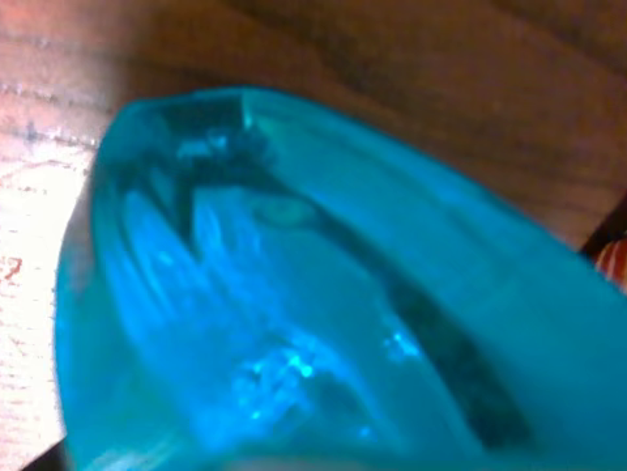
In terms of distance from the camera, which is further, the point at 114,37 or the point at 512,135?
the point at 512,135

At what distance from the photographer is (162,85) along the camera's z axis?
0.066 meters

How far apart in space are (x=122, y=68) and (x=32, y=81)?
1.4 cm

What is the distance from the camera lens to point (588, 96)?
0.081 meters

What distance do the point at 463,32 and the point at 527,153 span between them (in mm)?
27

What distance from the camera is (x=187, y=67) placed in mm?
65

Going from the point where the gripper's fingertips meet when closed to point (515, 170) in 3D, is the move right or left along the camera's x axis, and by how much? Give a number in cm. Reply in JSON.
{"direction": "right", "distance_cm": 4.9}

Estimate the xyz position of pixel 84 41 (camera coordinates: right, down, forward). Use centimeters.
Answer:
(-3.5, -2.9, 6.0)

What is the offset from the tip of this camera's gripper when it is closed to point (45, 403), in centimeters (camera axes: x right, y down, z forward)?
(-5.2, 0.5, -0.2)

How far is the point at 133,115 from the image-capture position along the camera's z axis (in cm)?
6.6

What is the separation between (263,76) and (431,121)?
0.031 m

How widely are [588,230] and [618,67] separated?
3.3 cm

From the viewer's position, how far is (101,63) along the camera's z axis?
0.204 feet

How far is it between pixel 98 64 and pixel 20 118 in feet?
0.052

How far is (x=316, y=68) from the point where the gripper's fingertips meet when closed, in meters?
0.067

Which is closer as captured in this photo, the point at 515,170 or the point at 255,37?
the point at 255,37

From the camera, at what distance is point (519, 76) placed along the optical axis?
7.7cm

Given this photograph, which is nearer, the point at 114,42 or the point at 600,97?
the point at 114,42

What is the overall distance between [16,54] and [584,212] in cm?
10.9

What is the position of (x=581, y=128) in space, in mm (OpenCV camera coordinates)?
(50, -20, 84)

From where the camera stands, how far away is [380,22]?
0.222 ft

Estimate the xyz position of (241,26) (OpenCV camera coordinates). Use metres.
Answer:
(-0.011, -0.032, 0.064)

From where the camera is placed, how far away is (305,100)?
0.233ft

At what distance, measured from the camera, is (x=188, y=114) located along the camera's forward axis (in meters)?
0.067
